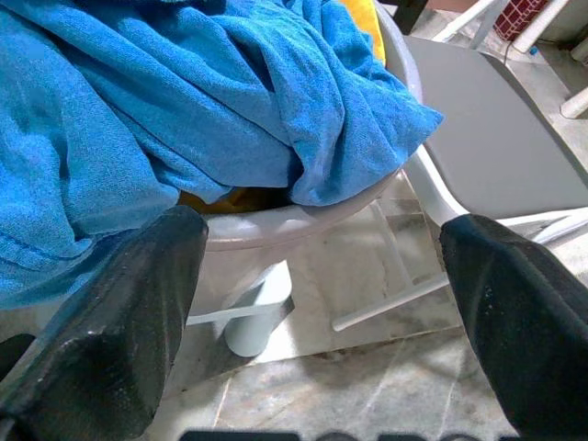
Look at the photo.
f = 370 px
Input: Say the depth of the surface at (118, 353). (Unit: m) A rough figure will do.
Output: 0.06 metres
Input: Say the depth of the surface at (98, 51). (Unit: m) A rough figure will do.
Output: 0.12 metres
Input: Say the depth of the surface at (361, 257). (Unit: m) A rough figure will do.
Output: 0.92 metres
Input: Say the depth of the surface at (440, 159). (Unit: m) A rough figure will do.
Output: 0.51 metres
